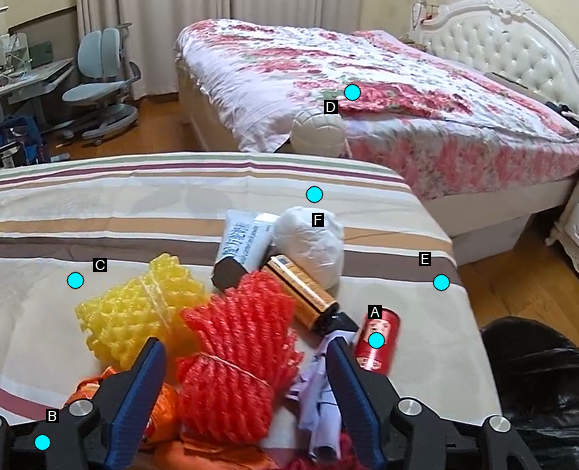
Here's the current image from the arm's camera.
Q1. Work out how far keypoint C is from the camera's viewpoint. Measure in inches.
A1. 8.1

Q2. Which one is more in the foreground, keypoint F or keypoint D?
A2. keypoint F

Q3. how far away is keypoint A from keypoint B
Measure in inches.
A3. 6.4

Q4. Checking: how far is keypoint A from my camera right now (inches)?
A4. 6.7

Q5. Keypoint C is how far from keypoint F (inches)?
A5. 9.0

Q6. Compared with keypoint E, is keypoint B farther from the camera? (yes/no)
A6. No

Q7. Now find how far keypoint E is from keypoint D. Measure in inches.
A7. 20.2

